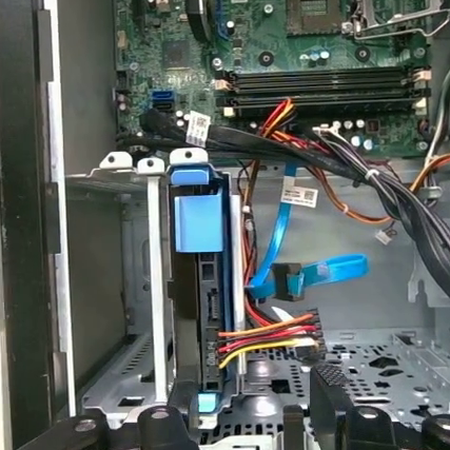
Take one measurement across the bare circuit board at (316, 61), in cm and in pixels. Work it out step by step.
Real size ≈ 24.3 cm
Edges: (117, 61), (427, 61)
Size in pixels = 427 − 117 = 310 px
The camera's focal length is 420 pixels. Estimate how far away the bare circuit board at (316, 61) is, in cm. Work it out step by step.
Distance = focal length × real size ÷ size in pixels = 420 × 24.3 ÷ 310 = 32.9 cm
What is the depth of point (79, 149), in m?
0.254
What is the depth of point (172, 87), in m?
0.333
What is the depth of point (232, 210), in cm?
20.3
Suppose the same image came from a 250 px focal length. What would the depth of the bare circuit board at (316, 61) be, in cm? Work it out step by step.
Distance = focal length × real size ÷ size in pixels = 250 × 24.3 ÷ 310 = 19.6 cm
